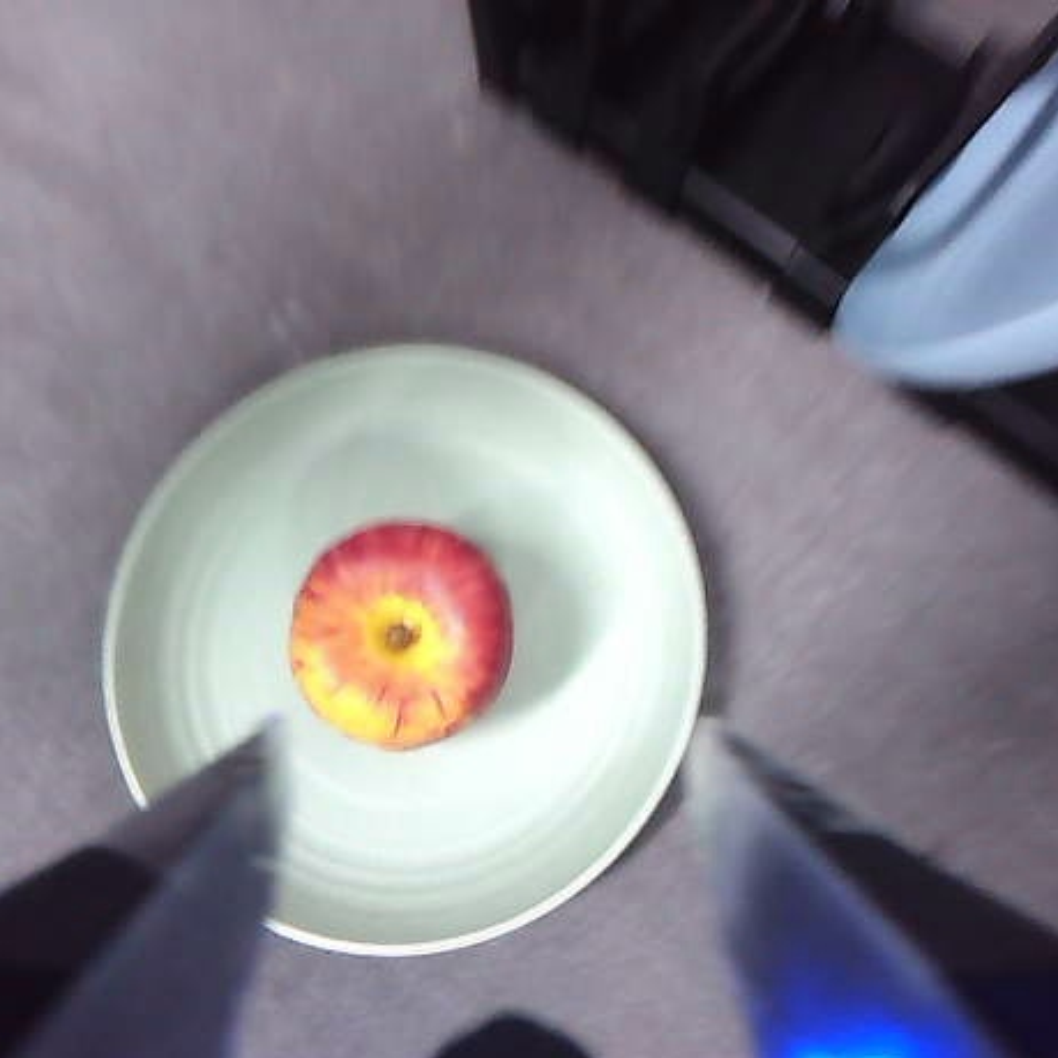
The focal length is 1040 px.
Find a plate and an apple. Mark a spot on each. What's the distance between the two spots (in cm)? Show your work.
Plate: pixel (439, 847), depth ≈ 33.8 cm
Apple: pixel (402, 616), depth ≈ 29.7 cm
Offset across the image ≈ 7.8 cm
Depth offset = 33.8 - 29.7 = 4.1 cm
Distance = sqrt(offset across the image^2 + depth offset^2) = sqrt(7.8^2 + 4.1^2) = 8.8 cm
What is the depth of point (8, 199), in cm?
42.1
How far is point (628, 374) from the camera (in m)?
0.379
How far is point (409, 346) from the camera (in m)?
0.360
